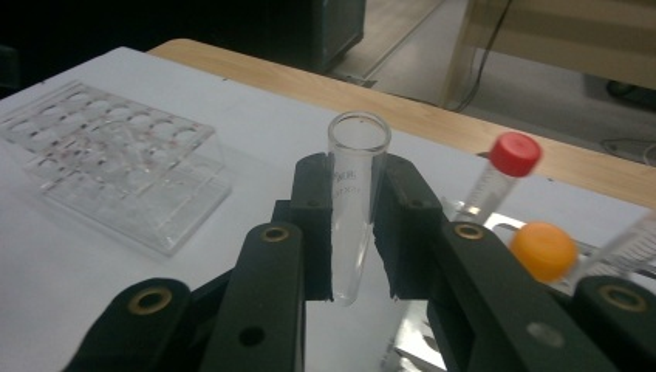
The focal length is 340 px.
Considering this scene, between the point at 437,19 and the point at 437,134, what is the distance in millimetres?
2520

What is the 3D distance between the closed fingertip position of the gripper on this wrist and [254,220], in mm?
191

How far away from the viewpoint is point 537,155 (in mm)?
151

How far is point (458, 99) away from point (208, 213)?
1.689 metres

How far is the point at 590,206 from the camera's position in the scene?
305mm

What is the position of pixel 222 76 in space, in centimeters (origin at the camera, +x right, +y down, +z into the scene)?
(-15.6, -16.1, 49.6)

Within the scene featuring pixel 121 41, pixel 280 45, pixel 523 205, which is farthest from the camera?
pixel 280 45

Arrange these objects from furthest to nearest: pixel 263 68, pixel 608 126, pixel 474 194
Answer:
pixel 608 126
pixel 263 68
pixel 474 194

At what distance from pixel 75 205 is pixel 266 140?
184mm

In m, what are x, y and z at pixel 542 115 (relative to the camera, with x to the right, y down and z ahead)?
(1.064, -0.348, 1.657)

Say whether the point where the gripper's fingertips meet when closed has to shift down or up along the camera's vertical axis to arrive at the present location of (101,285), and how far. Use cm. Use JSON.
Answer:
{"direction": "down", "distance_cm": 6.6}

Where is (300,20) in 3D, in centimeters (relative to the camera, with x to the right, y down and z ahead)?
(-11.3, -69.7, 142.1)

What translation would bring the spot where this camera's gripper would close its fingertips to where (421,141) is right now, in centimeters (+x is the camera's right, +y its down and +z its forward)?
(9.3, -5.4, 25.2)

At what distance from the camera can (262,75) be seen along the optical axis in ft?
1.644

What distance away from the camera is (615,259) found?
0.536 ft

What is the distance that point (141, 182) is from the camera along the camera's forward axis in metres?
0.220

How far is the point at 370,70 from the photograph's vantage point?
6.309ft

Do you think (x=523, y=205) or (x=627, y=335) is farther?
(x=523, y=205)

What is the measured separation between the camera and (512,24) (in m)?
1.217

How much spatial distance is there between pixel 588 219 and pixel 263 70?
44.3cm

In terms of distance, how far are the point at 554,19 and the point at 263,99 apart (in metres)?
1.231

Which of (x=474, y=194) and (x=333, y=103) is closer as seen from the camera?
(x=474, y=194)

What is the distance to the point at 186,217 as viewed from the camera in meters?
0.280

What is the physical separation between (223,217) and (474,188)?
20.2cm

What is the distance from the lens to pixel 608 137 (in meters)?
1.542

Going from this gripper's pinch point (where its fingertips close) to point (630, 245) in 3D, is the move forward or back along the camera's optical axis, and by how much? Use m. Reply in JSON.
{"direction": "forward", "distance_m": 0.042}

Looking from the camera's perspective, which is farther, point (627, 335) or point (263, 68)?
point (263, 68)
